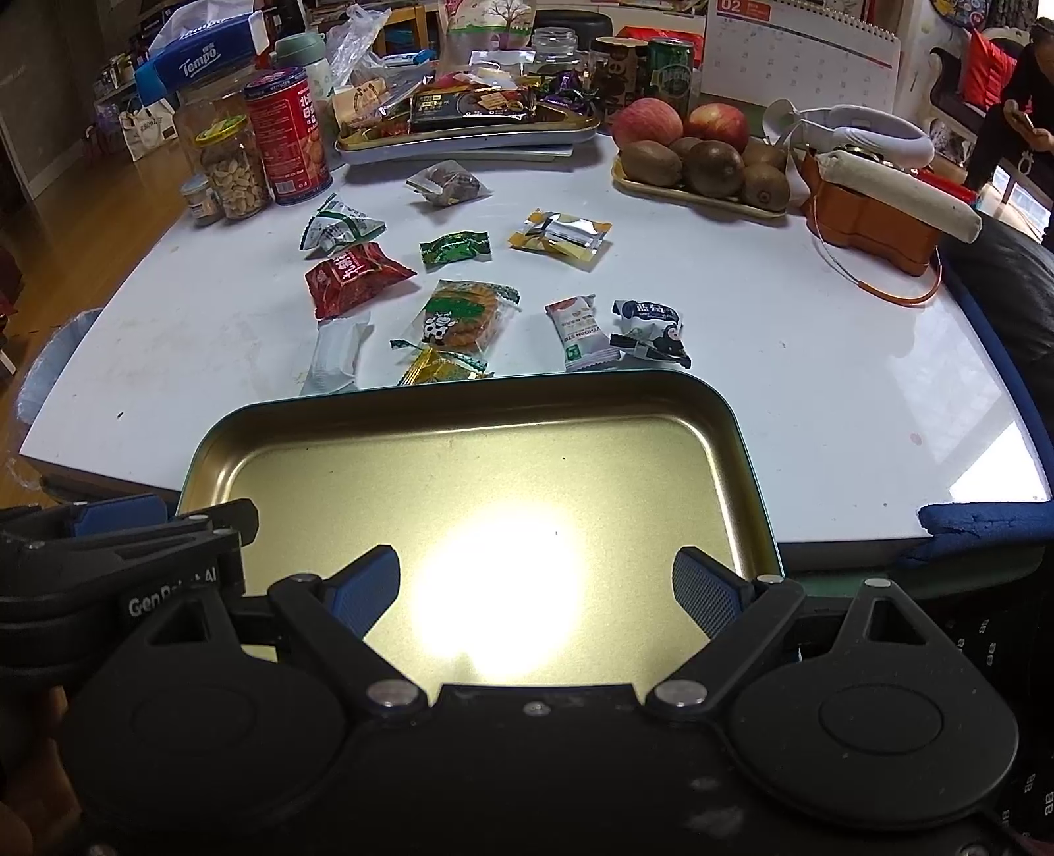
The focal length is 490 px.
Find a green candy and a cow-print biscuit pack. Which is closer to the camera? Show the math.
Green candy: at (456, 249), depth ~ 38.7 cm
Cow-print biscuit pack: at (458, 317), depth ~ 31.8 cm
Depths: 31.8 < 38.7
Closer: cow-print biscuit pack
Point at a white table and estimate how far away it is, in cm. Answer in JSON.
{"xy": [824, 396], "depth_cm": 30.7}
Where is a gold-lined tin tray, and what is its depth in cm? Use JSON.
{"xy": [738, 461], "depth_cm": 24.1}
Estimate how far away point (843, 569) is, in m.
0.26
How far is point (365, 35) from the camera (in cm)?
55.0
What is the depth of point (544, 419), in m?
0.29
